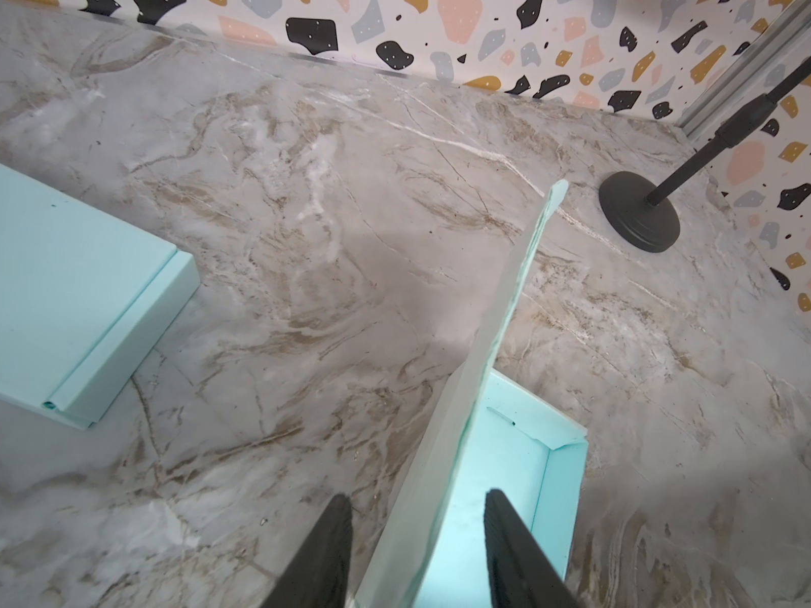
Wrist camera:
Q1. How far left/right, up/down and in/out from the fingertips is the teal box at pixel (64, 290)? No need to be exact. Tell me briefly.
A1. I'd say 19 cm left, 2 cm up and 11 cm forward.

